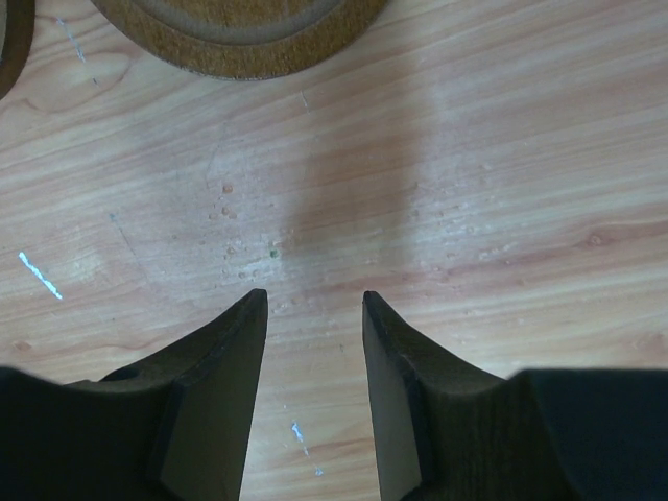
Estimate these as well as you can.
The distance between the lens and the point at (376, 278) is 17 centimetres.
Relative to the camera, the point at (563, 111) sits at a depth of 13 centimetres.
Measured from the camera, the point at (643, 342) is 17 centimetres away.
